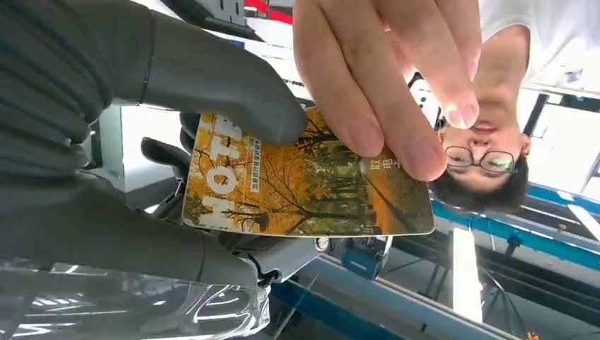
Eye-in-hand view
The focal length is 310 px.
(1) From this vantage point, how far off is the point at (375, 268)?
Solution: 2.083 meters
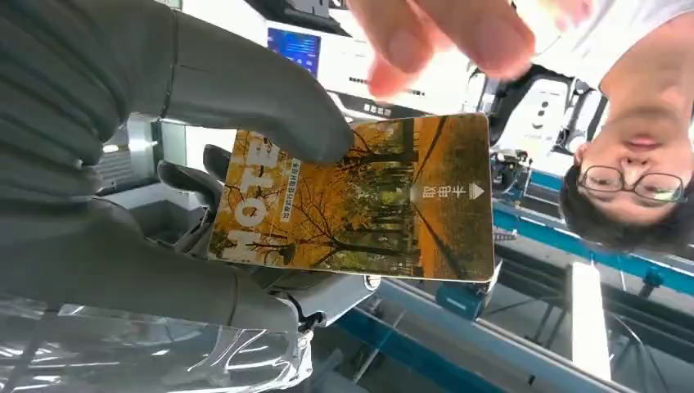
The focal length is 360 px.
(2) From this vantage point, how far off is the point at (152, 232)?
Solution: 3.208 meters
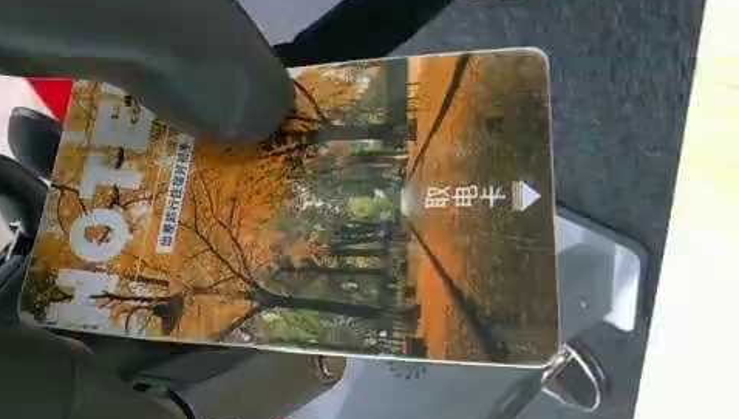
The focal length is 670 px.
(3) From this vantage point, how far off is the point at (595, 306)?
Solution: 1.536 meters
